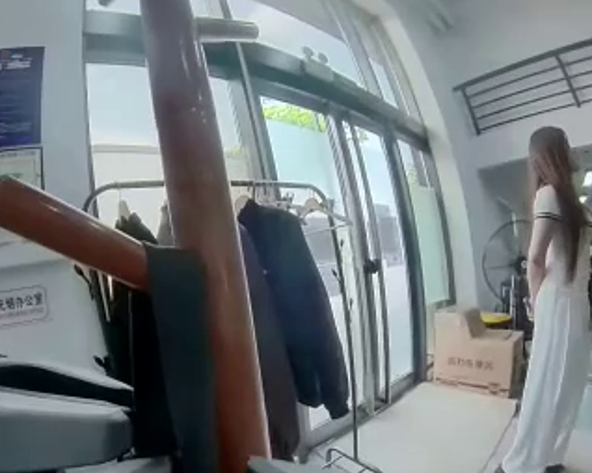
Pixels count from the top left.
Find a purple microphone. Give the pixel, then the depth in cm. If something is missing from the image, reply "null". null
For the log: distance between the surface at (438, 226) and the surface at (62, 345)? Answer in a sentence. Between the surface at (438, 226) and the surface at (62, 345), the distance is 364 centimeters.
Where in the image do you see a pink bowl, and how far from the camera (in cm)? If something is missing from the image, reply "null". null
Give the pixel coordinates of any pole. If something is missing from the image, reply "null". (190, 189)
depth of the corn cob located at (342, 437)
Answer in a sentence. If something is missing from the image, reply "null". null
